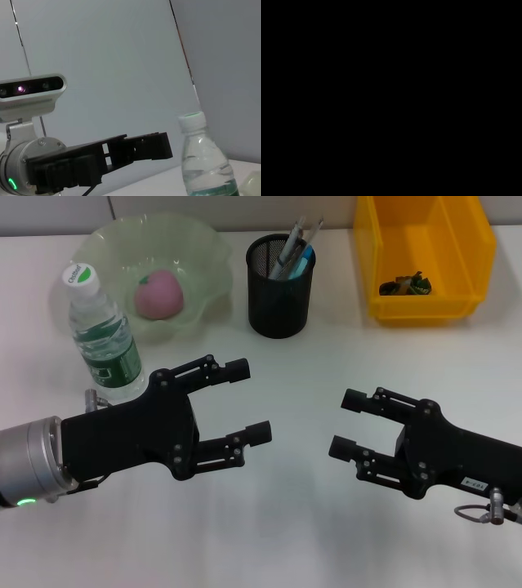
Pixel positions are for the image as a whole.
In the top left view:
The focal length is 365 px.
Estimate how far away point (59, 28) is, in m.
0.88
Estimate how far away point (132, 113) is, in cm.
91.0
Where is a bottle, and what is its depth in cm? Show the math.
Position in the image: (206, 164)
Edges: (181, 166), (225, 156)
Size in pixels = √((225 - 181)² + (166 - 156)²) = 45 px
Physical size ≈ 5.4 cm
Depth = focal length · physical size / size in pixels = 365 · 5.4 / 45 = 43.8 cm
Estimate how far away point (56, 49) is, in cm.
87.5
